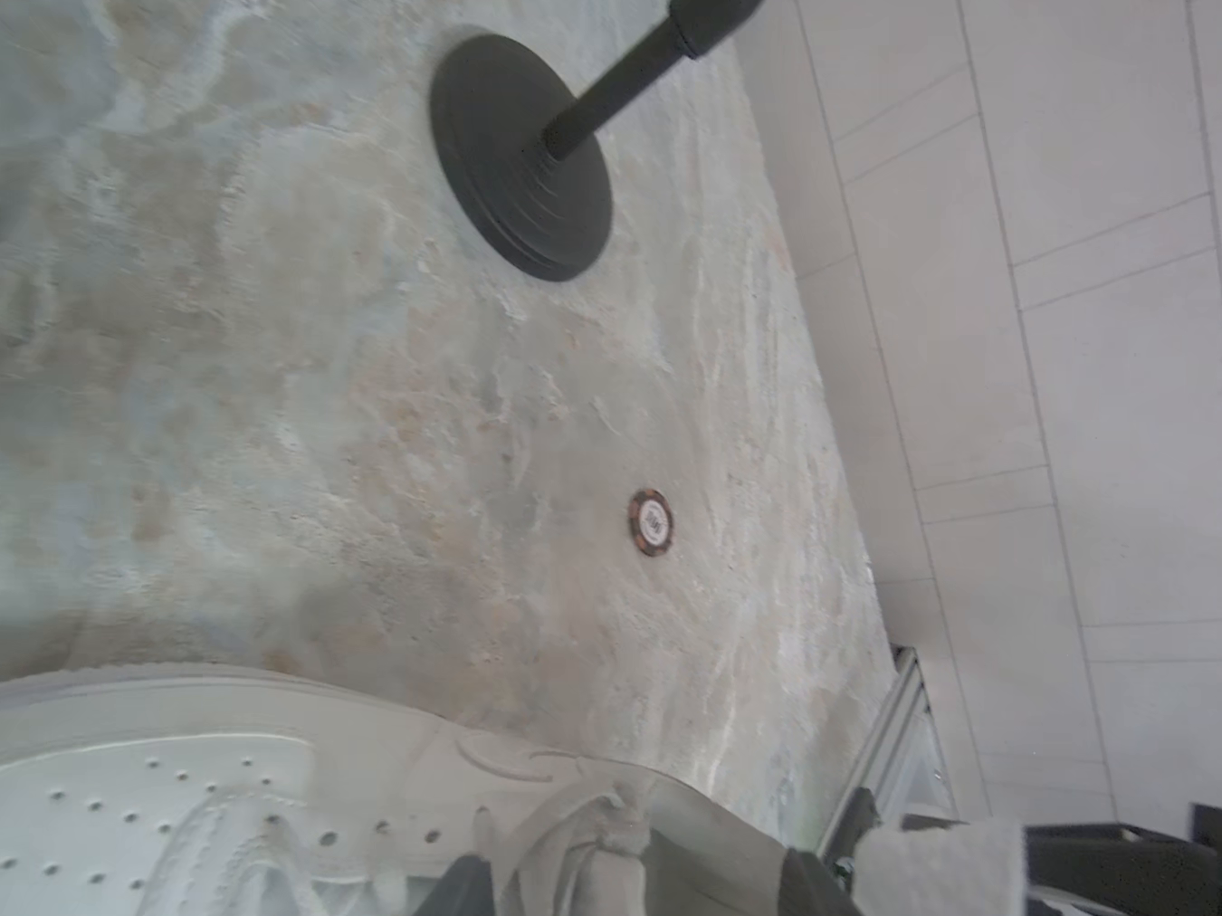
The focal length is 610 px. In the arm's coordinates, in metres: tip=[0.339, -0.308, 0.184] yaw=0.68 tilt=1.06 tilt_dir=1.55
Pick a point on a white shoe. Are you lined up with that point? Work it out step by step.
White shoe: pixel (119, 853)
Where the gripper would land if lowered straight down: (332, 801)
Error right in the picture ≈ -0.043 m
Error up in the picture ≈ -0.007 m
Picture right, in the arm's axes = (cos(yaw), sin(yaw)) = (cos(0.68), sin(0.68)) = (0.778, 0.629)
Picture up, in the arm's axes = (-sin(yaw), cos(yaw)) = (-0.629, 0.778)
Move = error right · picture right + error up · picture up = -0.043 · (0.778, 0.629) + (-0.007) · (-0.629, 0.778) = (-0.029, -0.032) m
Goal = tip + move = (0.339, -0.308) + (-0.029, -0.032) = (0.310, -0.340) m
Length of the move = √((-0.029)² + (-0.032)²) = 0.043 m
Lined up (within 0.02 m)? 0.043 ≥ 0.02, so no
